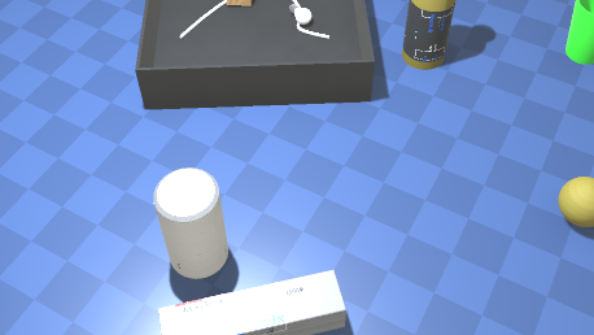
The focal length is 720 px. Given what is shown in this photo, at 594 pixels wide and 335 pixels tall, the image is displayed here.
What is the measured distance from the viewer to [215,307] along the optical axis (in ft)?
2.42

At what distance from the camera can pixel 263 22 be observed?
1049 mm

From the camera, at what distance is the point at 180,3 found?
1077 mm

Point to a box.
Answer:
(250, 318)

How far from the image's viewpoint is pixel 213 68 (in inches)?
35.22

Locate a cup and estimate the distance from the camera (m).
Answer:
(593, 27), 0.935 m

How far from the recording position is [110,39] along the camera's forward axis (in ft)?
3.39

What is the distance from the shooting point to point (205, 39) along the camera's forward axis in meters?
1.03

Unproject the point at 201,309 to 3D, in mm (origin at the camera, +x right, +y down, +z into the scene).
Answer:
(-96, 142, 737)

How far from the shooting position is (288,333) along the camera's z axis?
2.449 feet

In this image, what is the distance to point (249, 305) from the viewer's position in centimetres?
74.0

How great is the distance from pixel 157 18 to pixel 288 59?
0.21 m

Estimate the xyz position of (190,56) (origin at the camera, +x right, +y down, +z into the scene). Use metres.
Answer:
(-0.151, -0.156, 1.008)
